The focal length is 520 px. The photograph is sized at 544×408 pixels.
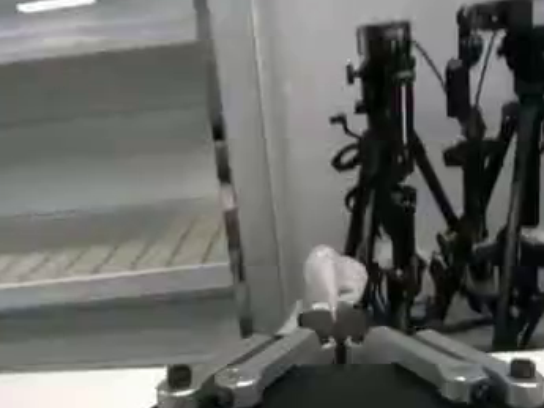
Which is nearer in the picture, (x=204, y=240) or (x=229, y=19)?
(x=204, y=240)

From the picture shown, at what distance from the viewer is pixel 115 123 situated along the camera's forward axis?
1.161 meters

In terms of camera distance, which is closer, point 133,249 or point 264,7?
point 133,249

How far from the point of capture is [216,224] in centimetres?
101.0

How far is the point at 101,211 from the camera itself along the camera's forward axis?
1.182 m

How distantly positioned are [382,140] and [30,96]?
30.37 inches

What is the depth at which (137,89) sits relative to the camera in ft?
3.733

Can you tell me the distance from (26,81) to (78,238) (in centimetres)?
37.6

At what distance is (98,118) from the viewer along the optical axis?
1162 mm

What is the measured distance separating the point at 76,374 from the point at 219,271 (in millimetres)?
360

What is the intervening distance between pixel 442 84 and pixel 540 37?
433mm

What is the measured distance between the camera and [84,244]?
3.271 ft

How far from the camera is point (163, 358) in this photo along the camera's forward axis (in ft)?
3.956

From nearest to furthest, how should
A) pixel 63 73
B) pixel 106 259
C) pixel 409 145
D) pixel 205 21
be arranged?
pixel 205 21 < pixel 409 145 < pixel 106 259 < pixel 63 73

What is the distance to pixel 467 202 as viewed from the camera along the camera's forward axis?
89.4cm

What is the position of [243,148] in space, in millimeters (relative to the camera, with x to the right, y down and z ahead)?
(-60, -123, 1184)

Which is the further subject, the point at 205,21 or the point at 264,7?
the point at 264,7

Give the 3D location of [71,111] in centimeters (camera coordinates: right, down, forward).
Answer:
(-42.4, -19.8, 116.0)

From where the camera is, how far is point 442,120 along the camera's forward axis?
1263 mm

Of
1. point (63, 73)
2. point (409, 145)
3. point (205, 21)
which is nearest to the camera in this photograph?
point (205, 21)

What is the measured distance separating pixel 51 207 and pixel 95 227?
0.663 feet

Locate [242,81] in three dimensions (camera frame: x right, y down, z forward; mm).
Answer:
(-64, -273, 1181)

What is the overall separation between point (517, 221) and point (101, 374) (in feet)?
2.421
